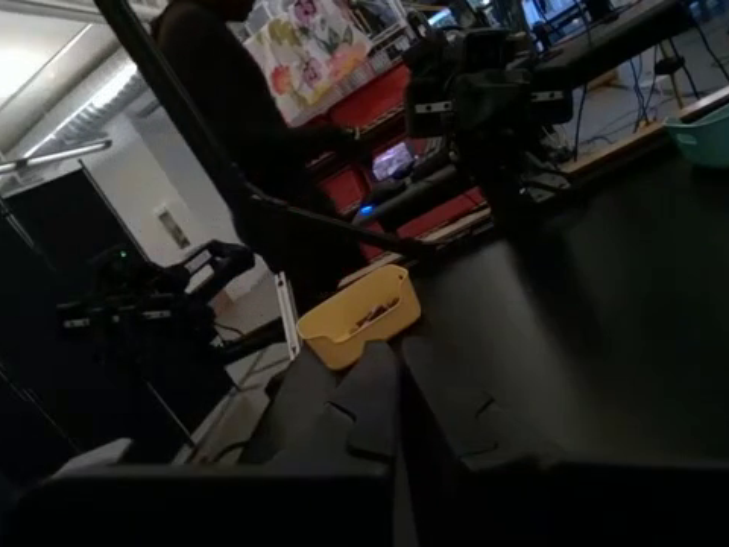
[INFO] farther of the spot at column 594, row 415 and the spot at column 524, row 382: The spot at column 524, row 382
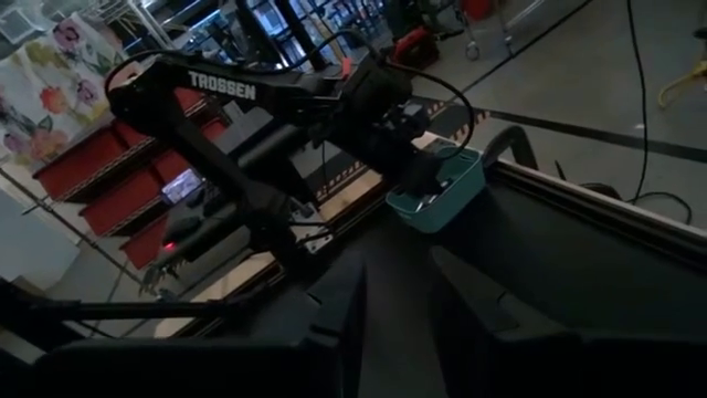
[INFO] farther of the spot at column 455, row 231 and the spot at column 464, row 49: The spot at column 464, row 49
